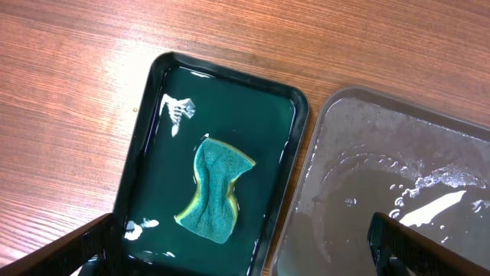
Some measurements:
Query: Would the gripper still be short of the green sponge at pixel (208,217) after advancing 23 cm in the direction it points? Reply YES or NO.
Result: NO
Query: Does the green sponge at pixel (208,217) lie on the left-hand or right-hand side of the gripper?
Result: Left!
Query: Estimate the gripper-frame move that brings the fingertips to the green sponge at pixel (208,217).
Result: 4.4 cm left, 14.3 cm down, 15.5 cm forward
